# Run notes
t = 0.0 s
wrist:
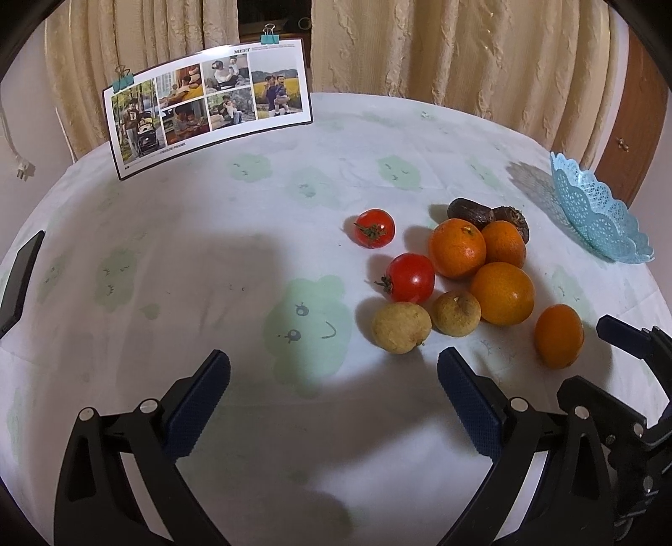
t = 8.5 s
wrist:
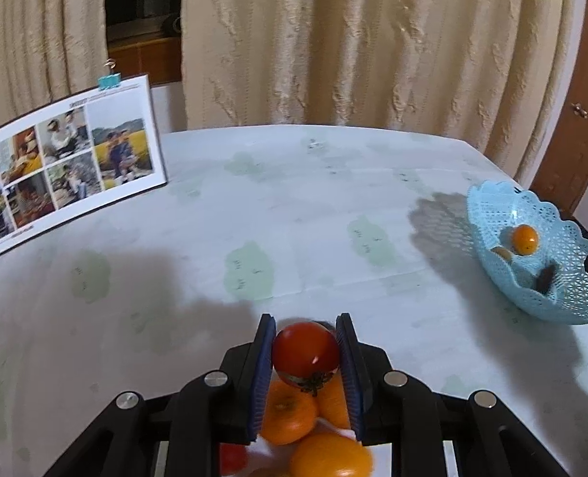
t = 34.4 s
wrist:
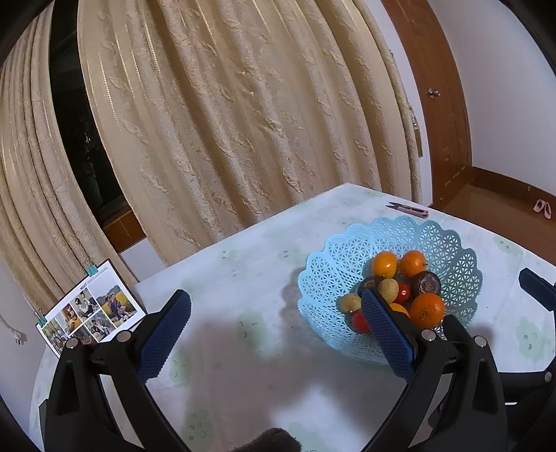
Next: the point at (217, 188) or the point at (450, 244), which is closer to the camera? the point at (450, 244)
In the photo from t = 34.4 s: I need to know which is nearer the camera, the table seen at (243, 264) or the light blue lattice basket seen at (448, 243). the light blue lattice basket
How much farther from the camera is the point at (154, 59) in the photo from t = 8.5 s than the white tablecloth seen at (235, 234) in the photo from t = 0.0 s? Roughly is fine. 36 cm
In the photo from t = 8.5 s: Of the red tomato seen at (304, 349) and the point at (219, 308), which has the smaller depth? the red tomato seen at (304, 349)
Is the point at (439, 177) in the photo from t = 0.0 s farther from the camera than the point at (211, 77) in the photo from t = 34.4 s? no
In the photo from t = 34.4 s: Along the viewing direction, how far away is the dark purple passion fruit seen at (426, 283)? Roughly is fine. approx. 19 cm
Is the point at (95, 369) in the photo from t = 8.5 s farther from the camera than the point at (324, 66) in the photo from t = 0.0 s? no
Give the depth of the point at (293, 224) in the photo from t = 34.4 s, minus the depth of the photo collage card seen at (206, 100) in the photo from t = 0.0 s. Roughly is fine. 23 cm
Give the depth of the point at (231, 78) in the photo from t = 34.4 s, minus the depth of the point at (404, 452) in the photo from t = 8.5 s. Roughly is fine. 51 cm
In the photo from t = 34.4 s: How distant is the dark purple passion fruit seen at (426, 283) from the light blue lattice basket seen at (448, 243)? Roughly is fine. approx. 7 cm
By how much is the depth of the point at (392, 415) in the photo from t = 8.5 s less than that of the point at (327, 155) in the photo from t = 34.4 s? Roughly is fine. 70 cm
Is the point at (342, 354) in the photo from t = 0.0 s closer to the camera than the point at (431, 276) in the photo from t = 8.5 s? yes
